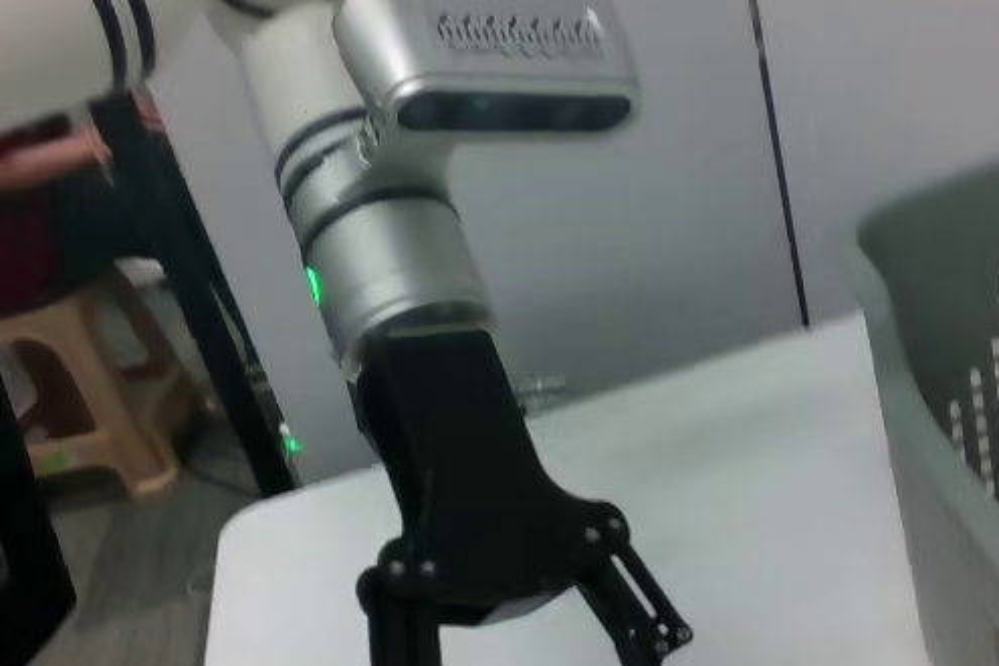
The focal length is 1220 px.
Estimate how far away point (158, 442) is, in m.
2.423
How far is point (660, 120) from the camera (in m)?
0.814
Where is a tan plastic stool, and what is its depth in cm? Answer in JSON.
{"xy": [107, 414], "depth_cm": 235.2}
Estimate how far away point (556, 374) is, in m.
0.884
